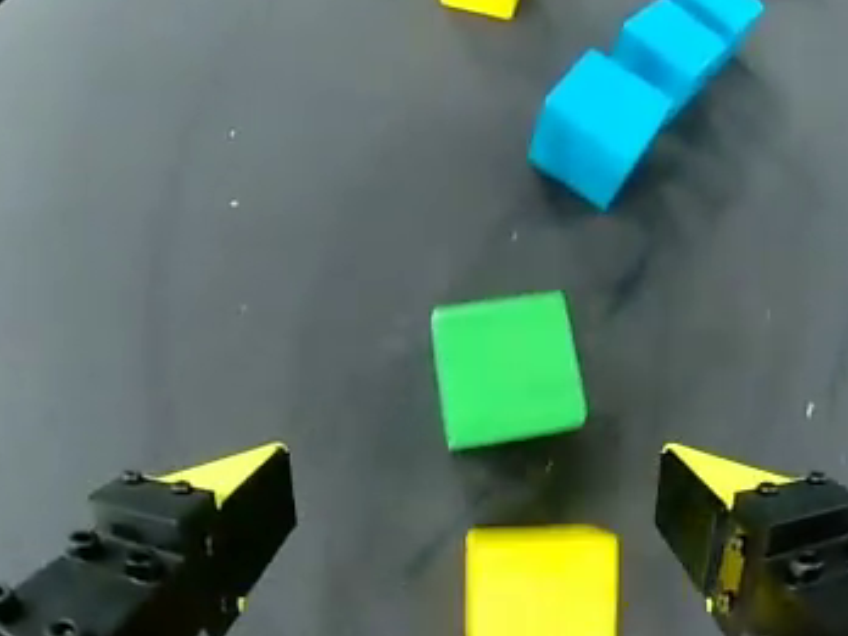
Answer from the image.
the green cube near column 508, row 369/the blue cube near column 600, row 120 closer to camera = green cube
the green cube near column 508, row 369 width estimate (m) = 0.03
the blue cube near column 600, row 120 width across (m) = 0.03
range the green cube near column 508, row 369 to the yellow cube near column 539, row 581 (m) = 0.05
